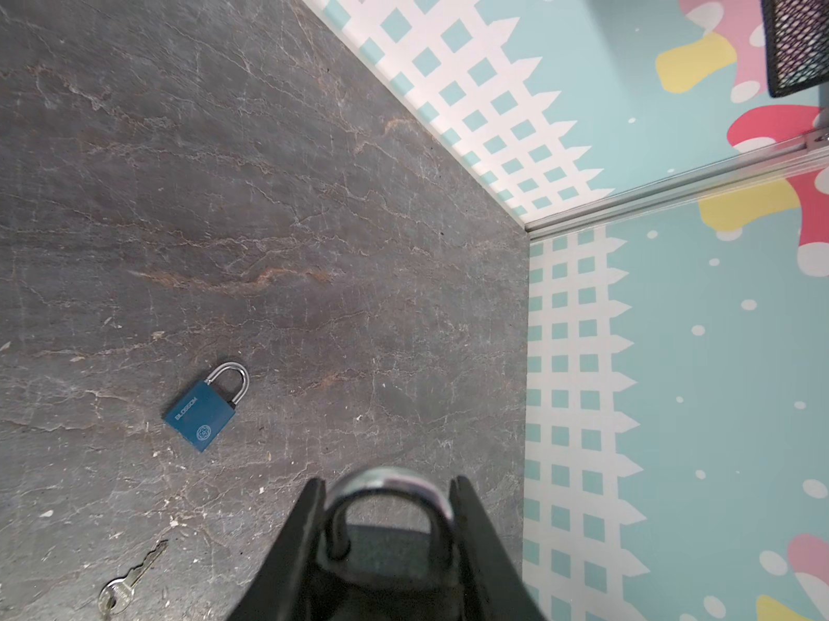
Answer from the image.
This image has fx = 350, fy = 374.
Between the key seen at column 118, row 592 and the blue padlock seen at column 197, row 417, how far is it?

106 millimetres

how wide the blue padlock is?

35 millimetres

